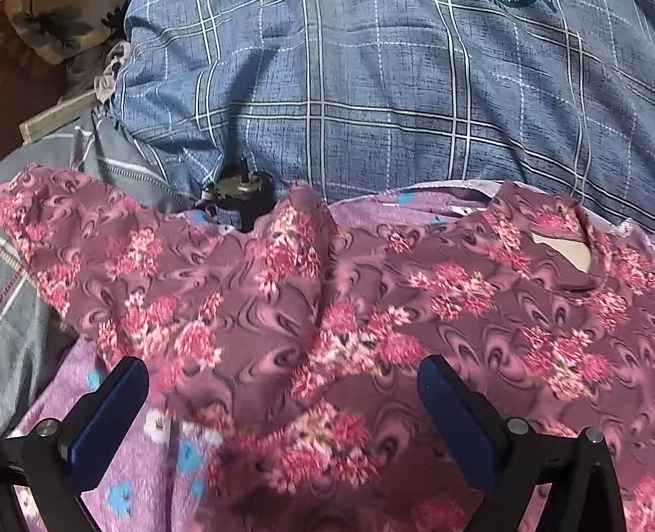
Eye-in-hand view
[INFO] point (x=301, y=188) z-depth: 23.7 centimeters
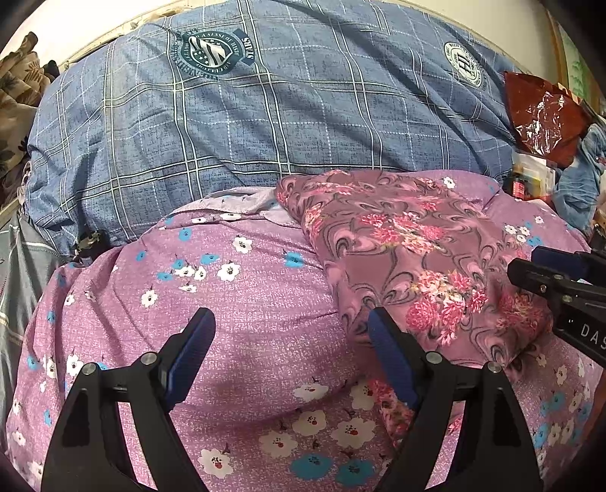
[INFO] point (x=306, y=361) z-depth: 14.4 centimeters
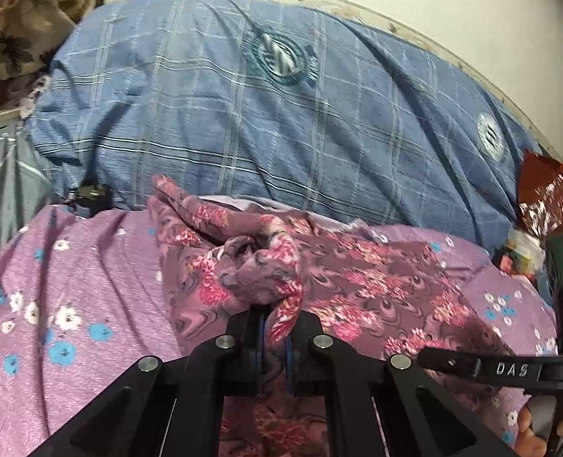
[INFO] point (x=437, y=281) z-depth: 28.4 centimeters
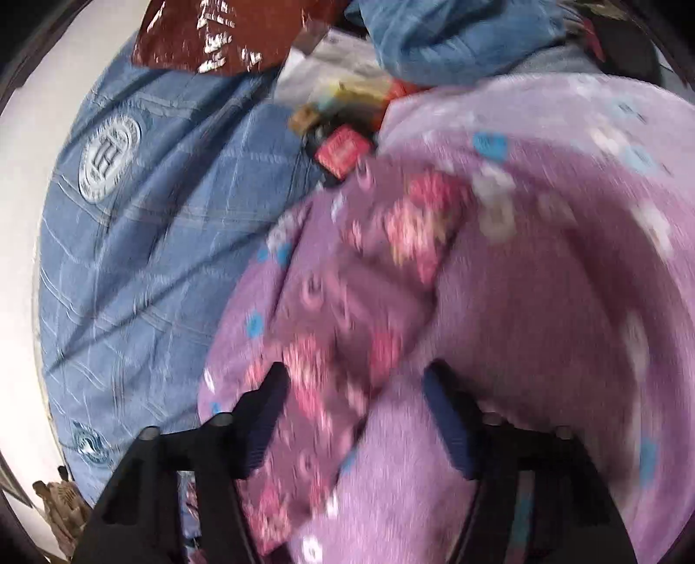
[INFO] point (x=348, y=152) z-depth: 24.3 centimeters
